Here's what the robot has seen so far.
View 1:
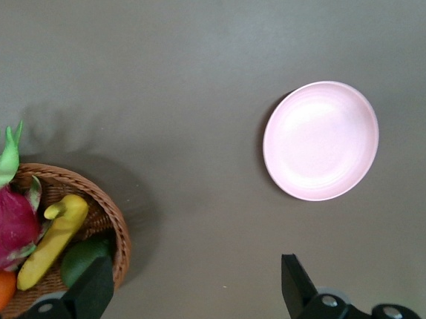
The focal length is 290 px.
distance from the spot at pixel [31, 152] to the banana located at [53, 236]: 5 in.
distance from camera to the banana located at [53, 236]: 16 in.
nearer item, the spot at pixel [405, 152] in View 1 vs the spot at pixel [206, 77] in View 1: The spot at pixel [206, 77] in View 1.
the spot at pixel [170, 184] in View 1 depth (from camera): 19 in.
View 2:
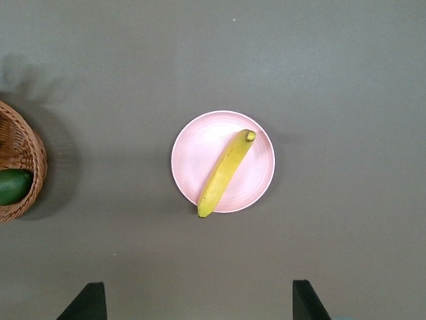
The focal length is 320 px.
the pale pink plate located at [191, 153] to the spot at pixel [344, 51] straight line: 13 in.
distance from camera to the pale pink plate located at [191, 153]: 25 in.
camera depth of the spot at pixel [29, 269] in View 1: 16 in.
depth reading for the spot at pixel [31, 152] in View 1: 17 in.
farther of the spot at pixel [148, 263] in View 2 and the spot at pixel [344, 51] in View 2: The spot at pixel [148, 263] in View 2.
